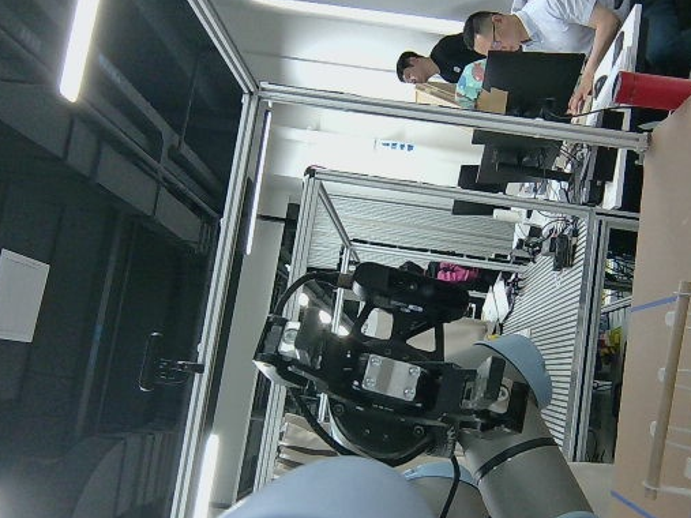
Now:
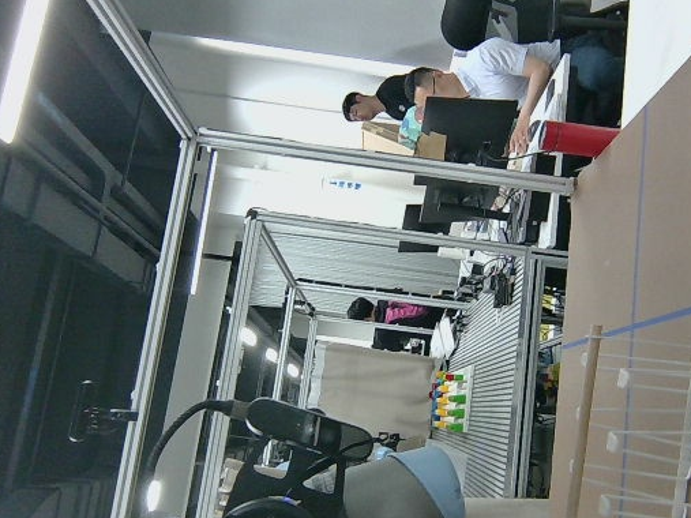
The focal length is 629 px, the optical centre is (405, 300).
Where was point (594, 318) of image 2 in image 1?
[671, 278]
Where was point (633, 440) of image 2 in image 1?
out of view
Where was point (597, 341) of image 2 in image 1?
[687, 299]
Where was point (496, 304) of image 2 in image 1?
[556, 267]
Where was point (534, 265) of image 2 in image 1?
[598, 226]
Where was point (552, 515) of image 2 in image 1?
[619, 479]
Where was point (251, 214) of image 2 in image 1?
[309, 172]
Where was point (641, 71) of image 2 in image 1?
out of view
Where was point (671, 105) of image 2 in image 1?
out of view
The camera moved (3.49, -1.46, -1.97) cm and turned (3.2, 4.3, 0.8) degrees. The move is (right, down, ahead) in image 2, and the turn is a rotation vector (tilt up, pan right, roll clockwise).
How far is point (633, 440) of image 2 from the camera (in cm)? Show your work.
In image 1: out of view, so can't triangulate
Estimated depth ~ 100.8 cm
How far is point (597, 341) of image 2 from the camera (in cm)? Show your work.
In image 1: (687, 299)
Lens distortion: small
With the camera's turn undone = (687, 299) rotated by (-3.2, -4.3, -0.8) degrees = (633, 330)
Shift in x = 633 - 597 = 36 px
Pixels from centre = 633 - 405 = 228 px
Depth = (focal length * move right - pixels from centre * move ahead) / shift = (629 * 3.49 - 228 * (-1.97)) / 36 = (2195.21 - (-449.16)) / 36 = 2644.37 / 36 = 73.5 cm
